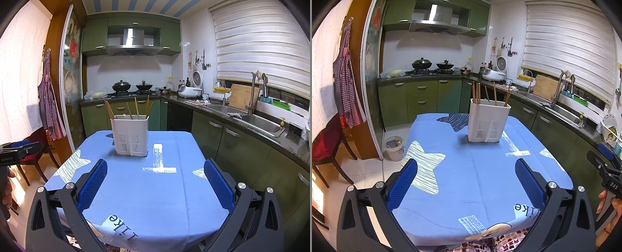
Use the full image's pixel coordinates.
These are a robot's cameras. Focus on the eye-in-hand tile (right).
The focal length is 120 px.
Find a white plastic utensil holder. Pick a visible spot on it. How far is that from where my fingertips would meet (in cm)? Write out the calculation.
Where the fingertips would meet: at (465, 158), depth: about 13.1 cm
White plastic utensil holder: at (488, 122), depth: about 42.6 cm
Ahead = object depth - fingertip depth = 42.6 - 13.1 = 29.5 cm
Right of the fingertips: about 8.3 cm
Down from the fingertips: about -5.3 cm
Total distance = sqrt(ahead^2 + right^2 + down^2) = sqrt(29.5^2 + 8.3^2 + (-5.3)^2) = 31.1 cm
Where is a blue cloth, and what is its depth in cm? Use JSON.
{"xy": [467, 174], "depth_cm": 32.7}
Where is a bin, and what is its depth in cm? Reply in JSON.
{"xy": [394, 145], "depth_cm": 114.5}
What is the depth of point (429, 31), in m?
1.471
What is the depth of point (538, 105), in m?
0.848
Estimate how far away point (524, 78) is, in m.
1.415
